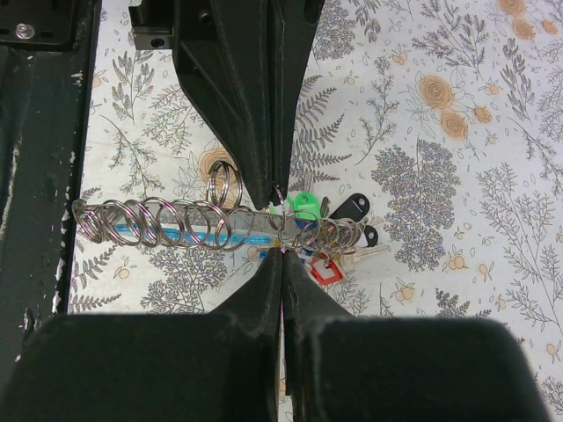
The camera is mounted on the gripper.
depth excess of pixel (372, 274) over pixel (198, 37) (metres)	0.15
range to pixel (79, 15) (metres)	0.31
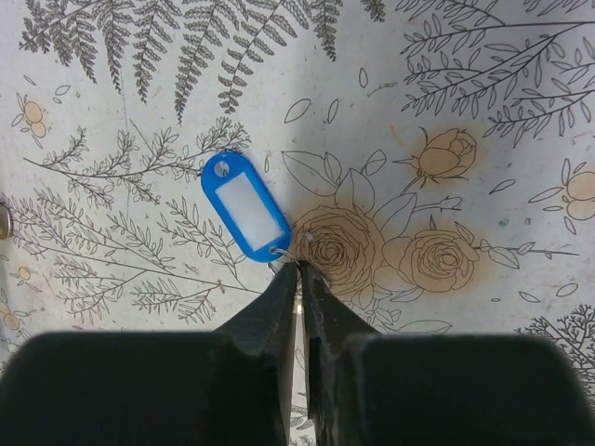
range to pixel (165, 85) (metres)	0.15
